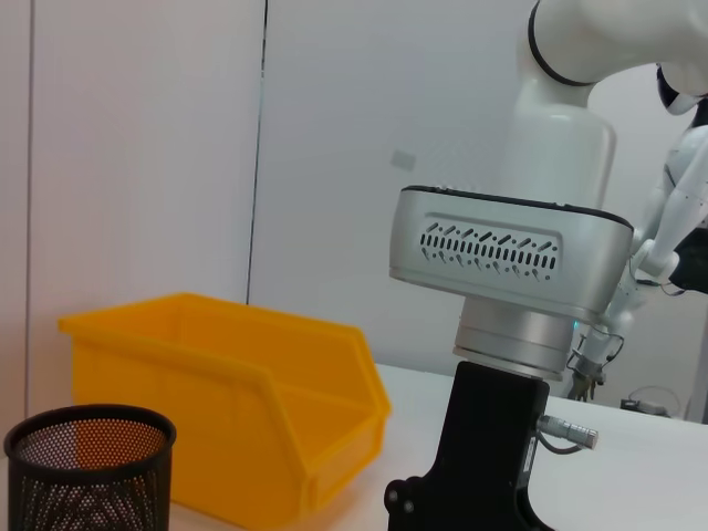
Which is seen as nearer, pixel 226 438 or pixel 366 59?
pixel 226 438

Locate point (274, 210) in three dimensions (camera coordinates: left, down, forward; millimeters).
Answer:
(96, -78, 904)

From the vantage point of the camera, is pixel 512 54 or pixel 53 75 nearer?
pixel 53 75

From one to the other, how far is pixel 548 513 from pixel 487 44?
0.548 metres

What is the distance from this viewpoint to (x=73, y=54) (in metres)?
0.550

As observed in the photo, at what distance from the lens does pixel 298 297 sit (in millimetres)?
912

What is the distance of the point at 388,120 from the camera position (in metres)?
0.856

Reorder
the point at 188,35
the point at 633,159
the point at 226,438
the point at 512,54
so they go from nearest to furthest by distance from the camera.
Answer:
the point at 226,438, the point at 188,35, the point at 512,54, the point at 633,159

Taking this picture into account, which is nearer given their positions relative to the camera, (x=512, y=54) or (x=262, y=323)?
(x=262, y=323)

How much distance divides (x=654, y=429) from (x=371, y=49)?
1.814 feet

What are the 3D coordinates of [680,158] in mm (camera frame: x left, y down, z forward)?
(-929, -305, 1892)

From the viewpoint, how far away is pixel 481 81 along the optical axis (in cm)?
82.7

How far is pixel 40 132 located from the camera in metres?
0.526

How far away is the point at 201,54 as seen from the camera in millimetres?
737

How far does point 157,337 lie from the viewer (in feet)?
1.935

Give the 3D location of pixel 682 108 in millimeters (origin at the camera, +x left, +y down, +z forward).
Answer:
(-952, -454, 1934)

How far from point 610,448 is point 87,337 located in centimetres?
49.4

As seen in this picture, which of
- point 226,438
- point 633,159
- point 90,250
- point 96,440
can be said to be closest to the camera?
point 96,440

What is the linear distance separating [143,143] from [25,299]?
19.6 centimetres

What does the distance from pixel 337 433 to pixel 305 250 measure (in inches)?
15.37

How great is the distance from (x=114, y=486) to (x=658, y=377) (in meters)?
2.378

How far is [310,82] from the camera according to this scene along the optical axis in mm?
872

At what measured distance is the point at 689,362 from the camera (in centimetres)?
233.4
